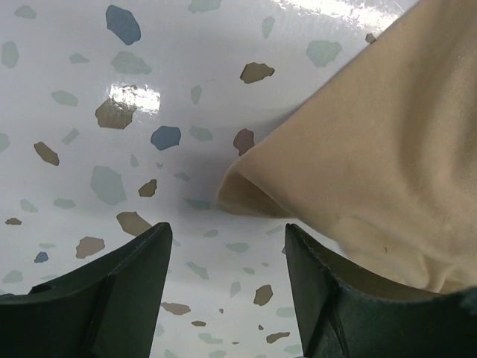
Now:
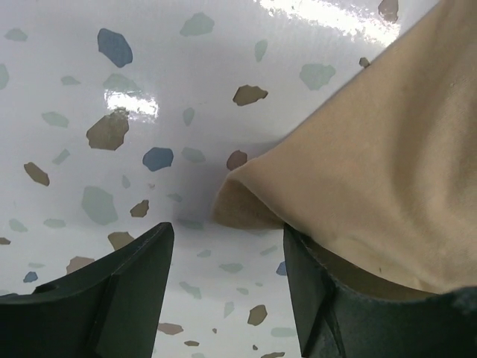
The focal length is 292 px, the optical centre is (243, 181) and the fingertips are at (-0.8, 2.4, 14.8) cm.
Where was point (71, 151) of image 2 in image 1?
[80, 130]
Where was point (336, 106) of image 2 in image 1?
[342, 82]
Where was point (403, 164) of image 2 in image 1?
[408, 140]
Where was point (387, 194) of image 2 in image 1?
[393, 170]
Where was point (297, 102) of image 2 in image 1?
[304, 79]
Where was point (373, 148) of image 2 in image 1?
[380, 125]
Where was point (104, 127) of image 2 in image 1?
[113, 106]
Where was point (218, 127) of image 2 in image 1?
[225, 106]
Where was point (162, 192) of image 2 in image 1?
[169, 171]
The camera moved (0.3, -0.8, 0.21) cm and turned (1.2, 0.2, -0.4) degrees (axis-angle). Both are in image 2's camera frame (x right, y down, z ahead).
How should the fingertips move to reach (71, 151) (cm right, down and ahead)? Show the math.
Same point in image 1: (80, 130)
Lens distortion: small
Corrected for the turn = (80, 130) rotated by (-1.2, -0.2, 0.4) degrees = (80, 135)
Parallax in y = 135 - 151 = -16 px
Pixels from centre = 135 - 181 = -46 px
Depth = (focal length * move down - pixels from centre * move ahead) / parallax = (292 * (-0.8) - (-46) * 0.21) / (-16) = (-233.6 - (-9.66)) / (-16) = -223.94 / (-16) = 14.0 cm
Right of the camera ~ -8.4 cm
Down from the camera ~ -1.4 cm
From the fingertips = (right, down, depth) - fingertips = (-8.4, -1.4, 14.0) - (-0.8, 2.4, 14.8) = (-7.6, -3.8, -0.8) cm
Is that point where the fingertips would close? no
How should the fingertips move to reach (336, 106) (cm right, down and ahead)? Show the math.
Same point in image 1: (342, 82)
Lens distortion: small
Corrected for the turn = (342, 82) rotated by (-1.2, -0.2, 0.4) degrees = (341, 90)
Parallax in y = 90 - 106 = -16 px
Pixels from centre = 90 - 181 = -91 px
Depth = (focal length * move down - pixels from centre * move ahead) / parallax = (292 * (-0.8) - (-91) * 0.21) / (-16) = (-233.6 - (-19.11)) / (-16) = -214.49 / (-16) = 13.4 cm
Right of the camera = (x - centre x) * depth / focal length = (336 - 243) * 13.4 / 292 = 4.3 cm
Down from the camera = (y - centre y) * depth / focal length = (106 - 181) * 13.4 / 292 = -3.4 cm
From the fingertips = (right, down, depth) - fingertips = (4.3, -3.4, 13.4) - (-0.8, 2.4, 14.8) = (5.1, -5.8, -1.4) cm
Is that point where the fingertips would close? no
